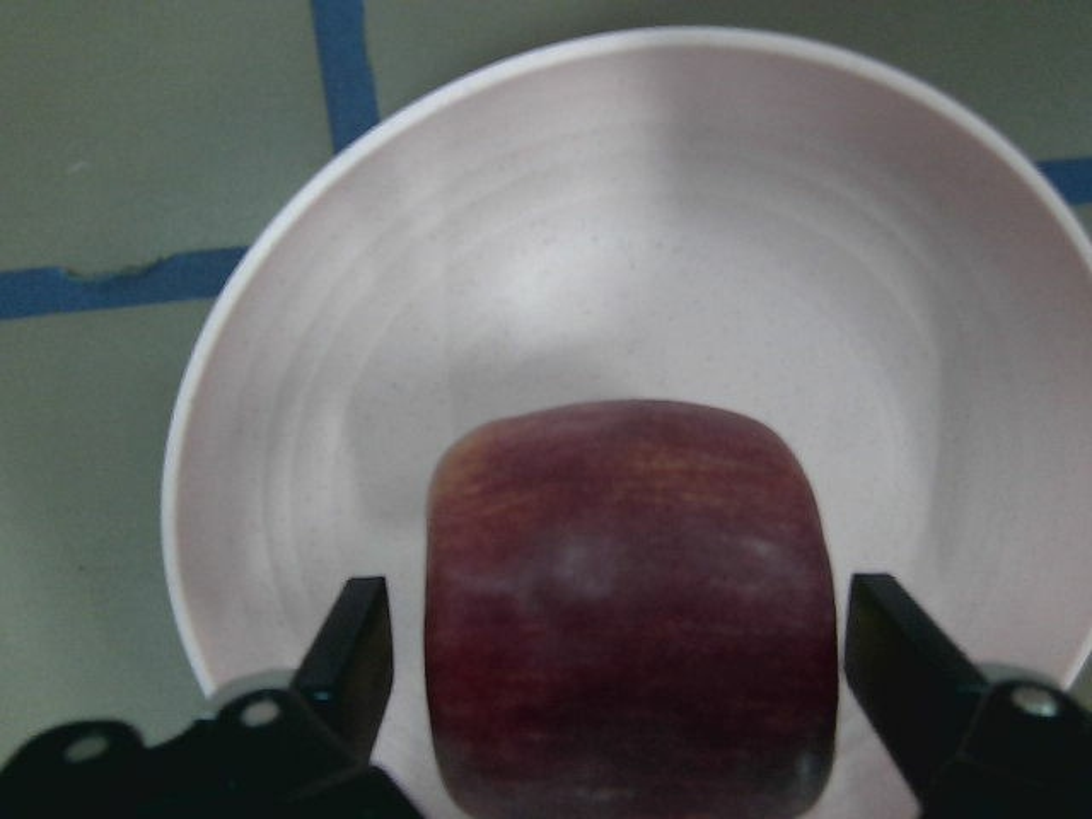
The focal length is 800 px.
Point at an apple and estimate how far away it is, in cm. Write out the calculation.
Pixel: (632, 632)
Edge pixels: (427, 609), (835, 609)
Span in pixels = 835 - 427 = 408 px
Physical span ≈ 5.9 cm
Depth = focal length · physical span / span in pixels = 800 · 5.9 / 408 = 11.6 cm
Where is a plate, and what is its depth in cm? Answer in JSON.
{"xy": [753, 222], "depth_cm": 16.1}
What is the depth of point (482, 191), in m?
0.150
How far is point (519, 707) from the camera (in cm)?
11.1
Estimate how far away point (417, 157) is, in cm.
13.9
